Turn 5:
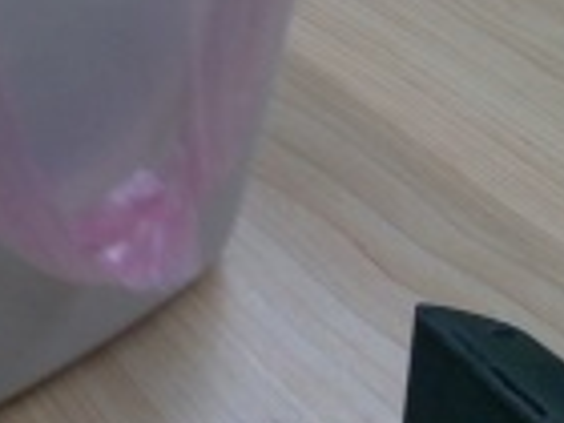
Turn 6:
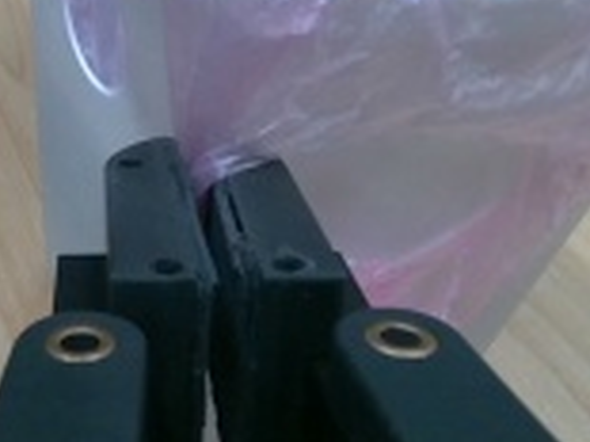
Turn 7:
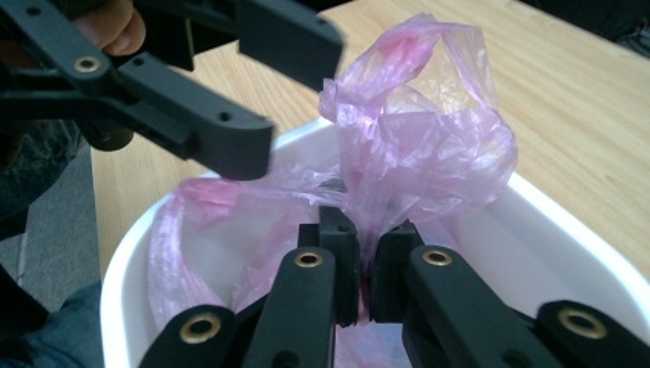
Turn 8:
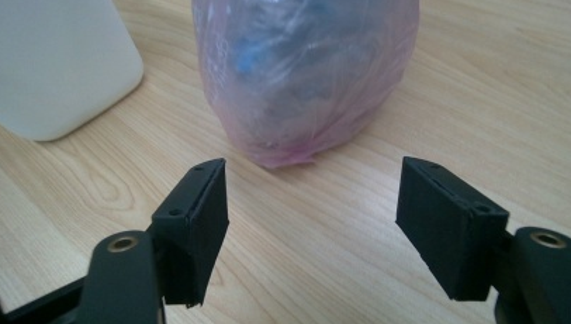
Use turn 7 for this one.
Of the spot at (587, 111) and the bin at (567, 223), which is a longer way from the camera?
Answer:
It would be the spot at (587, 111).
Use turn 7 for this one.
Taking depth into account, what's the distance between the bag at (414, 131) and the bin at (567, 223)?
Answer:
Estimated: 4.4 centimetres.
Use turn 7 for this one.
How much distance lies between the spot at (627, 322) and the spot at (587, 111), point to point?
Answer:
Roughly 33.7 centimetres in a straight line.
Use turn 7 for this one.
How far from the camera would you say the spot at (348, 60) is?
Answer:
Close to 42.6 centimetres.
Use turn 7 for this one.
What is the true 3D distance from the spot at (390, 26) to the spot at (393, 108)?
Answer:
Roughly 43.4 centimetres.
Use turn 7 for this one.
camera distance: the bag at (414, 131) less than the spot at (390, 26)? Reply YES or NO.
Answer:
YES
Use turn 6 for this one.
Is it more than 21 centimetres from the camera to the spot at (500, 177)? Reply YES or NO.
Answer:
NO
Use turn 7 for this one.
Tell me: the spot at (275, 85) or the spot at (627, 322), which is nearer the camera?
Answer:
The spot at (627, 322) is nearer the lens.
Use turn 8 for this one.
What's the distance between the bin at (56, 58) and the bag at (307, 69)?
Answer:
They're about 16.0 centimetres apart.
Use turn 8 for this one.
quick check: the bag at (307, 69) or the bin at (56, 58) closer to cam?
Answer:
That would be the bag.
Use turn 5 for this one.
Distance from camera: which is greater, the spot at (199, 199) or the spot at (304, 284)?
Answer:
The spot at (304, 284) lies farther out.
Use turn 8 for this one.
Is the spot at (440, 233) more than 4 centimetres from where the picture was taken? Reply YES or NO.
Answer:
YES
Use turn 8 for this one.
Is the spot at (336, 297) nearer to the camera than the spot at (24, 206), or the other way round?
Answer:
It looks like the spot at (336, 297) is nearer.
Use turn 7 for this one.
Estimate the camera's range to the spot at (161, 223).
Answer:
The camera is 8.9 centimetres from the spot at (161, 223).
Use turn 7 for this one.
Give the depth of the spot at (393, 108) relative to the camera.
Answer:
Estimated at 9.3 centimetres.
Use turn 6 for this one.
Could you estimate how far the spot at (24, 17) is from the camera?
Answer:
It's 33.8 centimetres away.
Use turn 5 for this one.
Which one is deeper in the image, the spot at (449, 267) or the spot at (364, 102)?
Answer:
The farther one is the spot at (364, 102).
